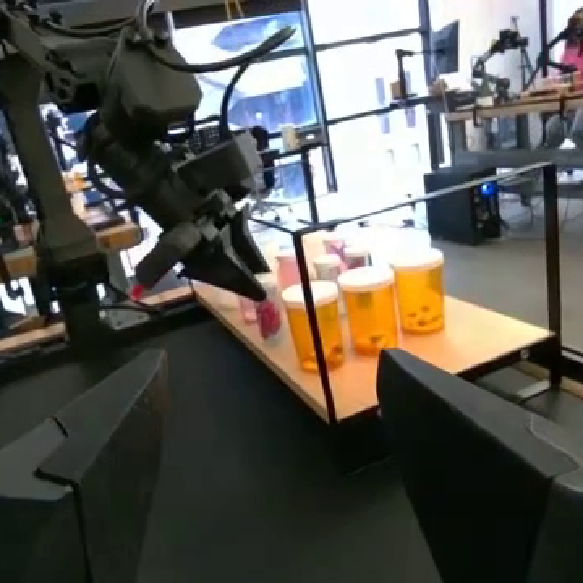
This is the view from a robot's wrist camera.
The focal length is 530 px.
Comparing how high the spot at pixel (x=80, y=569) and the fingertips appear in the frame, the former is lower.
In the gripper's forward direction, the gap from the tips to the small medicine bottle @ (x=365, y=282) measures 12 inches.
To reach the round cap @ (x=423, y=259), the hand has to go right.
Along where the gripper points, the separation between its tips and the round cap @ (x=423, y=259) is 13 inches.
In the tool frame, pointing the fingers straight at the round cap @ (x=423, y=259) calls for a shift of 6 inches to the right and 3 inches down.
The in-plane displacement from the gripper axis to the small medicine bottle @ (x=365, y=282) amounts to 4 inches to the right and 4 inches down.
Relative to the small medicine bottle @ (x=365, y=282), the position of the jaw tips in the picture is lower.
